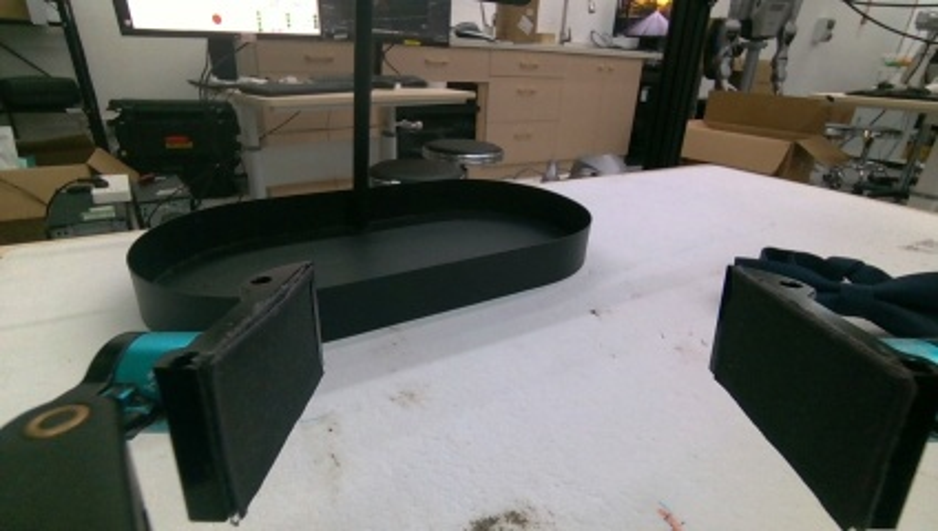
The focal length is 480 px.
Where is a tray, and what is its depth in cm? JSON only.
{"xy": [419, 248], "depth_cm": 35.2}
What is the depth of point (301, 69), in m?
2.318
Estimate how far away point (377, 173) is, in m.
1.489
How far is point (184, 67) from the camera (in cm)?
269.0
